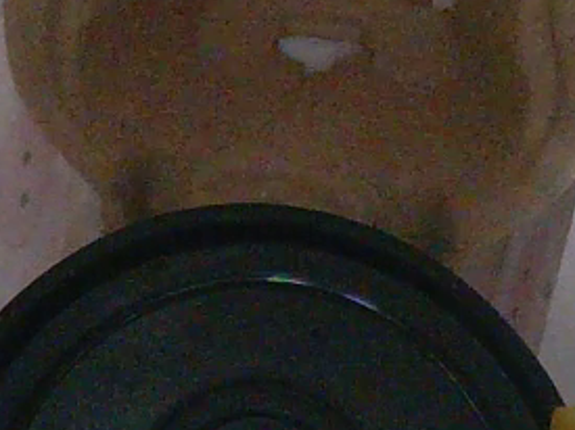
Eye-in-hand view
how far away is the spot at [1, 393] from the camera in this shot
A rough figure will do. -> roughly 9 centimetres
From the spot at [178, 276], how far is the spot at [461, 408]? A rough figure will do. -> roughly 3 centimetres
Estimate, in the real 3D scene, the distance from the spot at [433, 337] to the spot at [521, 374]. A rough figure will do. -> roughly 1 centimetre
